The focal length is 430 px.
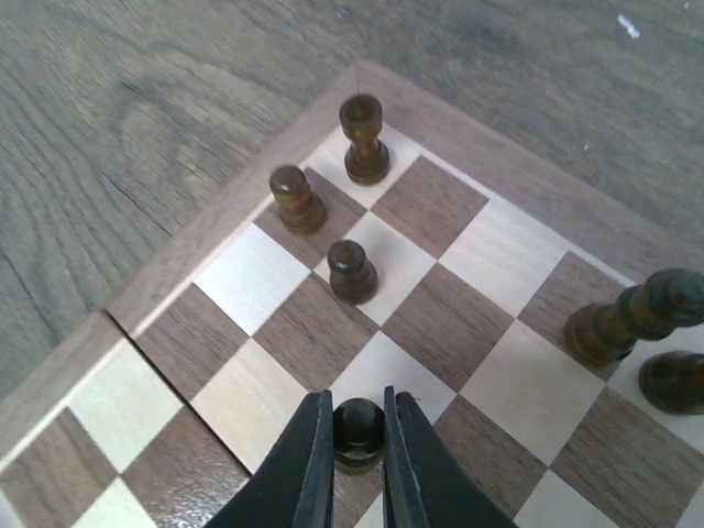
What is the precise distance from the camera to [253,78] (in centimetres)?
21.7

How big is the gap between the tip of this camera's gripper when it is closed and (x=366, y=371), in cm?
3.8

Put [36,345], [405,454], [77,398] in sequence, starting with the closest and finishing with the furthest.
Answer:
[405,454] → [77,398] → [36,345]

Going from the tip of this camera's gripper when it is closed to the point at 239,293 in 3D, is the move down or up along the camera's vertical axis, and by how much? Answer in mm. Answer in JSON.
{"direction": "up", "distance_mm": 24}

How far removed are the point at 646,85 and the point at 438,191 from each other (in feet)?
0.387

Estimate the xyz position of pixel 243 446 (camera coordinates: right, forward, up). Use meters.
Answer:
(-0.032, 0.130, -0.055)

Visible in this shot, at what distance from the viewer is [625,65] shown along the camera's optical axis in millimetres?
193

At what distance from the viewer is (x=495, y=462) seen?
12.0cm

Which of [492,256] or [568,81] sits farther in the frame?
[568,81]

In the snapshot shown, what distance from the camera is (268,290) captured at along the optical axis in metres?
0.147

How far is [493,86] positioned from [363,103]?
0.095m

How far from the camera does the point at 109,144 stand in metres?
0.213

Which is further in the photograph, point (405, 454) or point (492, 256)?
point (492, 256)

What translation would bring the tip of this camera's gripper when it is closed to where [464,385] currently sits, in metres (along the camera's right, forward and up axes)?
(0.033, 0.033, -0.002)

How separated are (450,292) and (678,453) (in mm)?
75

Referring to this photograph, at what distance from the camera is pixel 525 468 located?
0.389ft

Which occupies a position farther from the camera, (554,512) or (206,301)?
(206,301)

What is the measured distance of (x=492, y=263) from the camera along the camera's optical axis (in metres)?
0.141

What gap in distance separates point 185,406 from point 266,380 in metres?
0.027

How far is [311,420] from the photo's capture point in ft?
0.247

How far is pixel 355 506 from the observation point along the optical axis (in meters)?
0.120

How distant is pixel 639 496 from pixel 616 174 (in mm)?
120

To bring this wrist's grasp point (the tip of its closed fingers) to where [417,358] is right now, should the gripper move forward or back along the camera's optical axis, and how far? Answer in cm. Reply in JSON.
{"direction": "forward", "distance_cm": 3.8}

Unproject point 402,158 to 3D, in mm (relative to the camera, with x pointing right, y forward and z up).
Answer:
(19, 160, 39)

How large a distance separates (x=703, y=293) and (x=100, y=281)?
0.206m

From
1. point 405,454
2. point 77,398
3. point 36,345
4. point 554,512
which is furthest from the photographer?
point 36,345

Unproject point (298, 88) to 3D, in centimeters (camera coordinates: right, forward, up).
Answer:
(-2.5, 21.1, 8.7)
